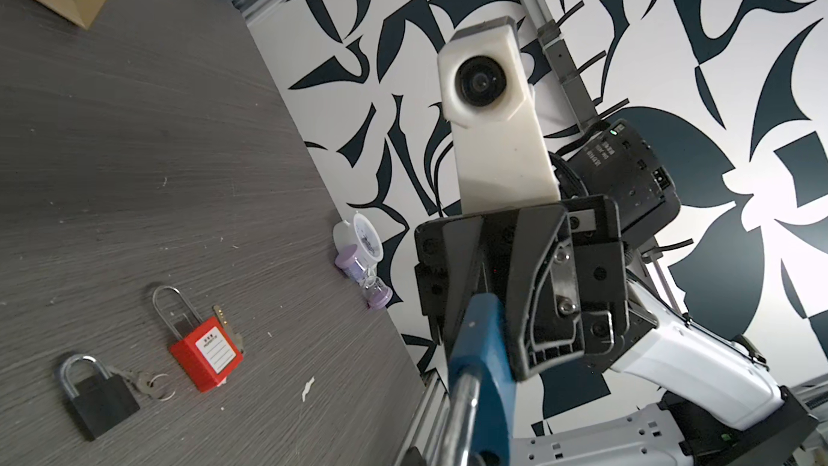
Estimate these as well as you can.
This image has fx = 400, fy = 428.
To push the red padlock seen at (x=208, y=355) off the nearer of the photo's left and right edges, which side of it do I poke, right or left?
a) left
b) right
b) right
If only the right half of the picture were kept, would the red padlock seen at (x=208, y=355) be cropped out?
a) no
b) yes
b) yes
